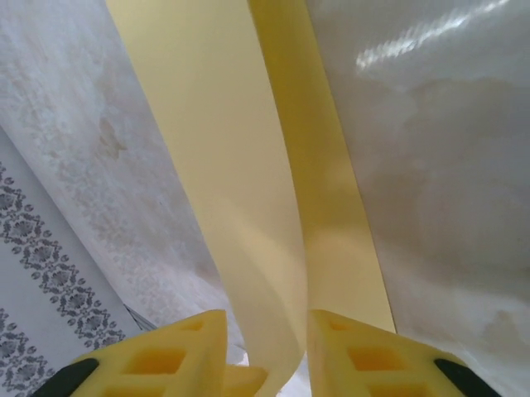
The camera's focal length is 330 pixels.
Robot, how far are your fingertips from the curved paper at (194, 50)? Answer: 3.8 inches
